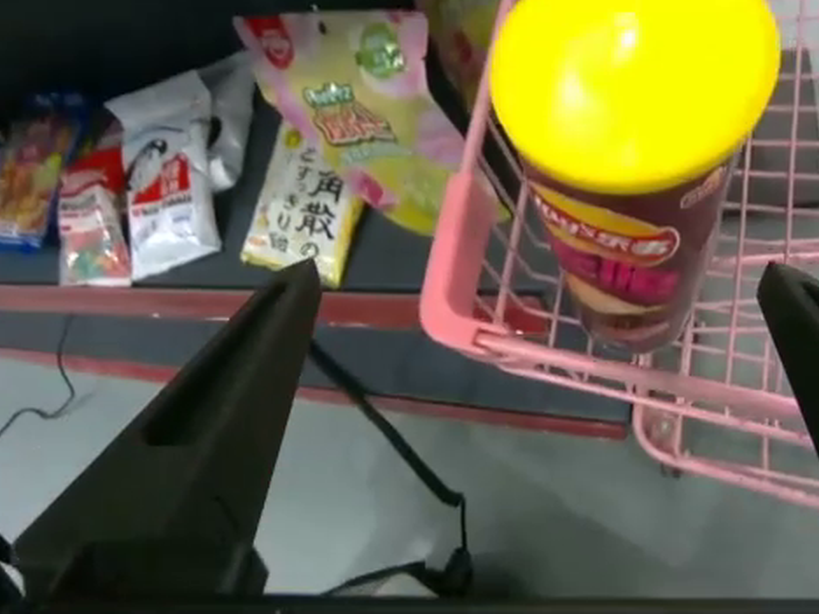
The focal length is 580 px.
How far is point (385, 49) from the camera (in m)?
0.35
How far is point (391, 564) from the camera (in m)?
0.99
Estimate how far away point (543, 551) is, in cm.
88.5
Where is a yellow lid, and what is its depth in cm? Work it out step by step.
Pixel: (637, 63)
Edge pixels: (492, 89), (772, 89)
Span in pixels = 772 - 492 = 280 px
Physical span ~ 6.5 cm
Depth = focal length * physical span / span in pixels = 580 * 6.5 / 280 = 13.5 cm
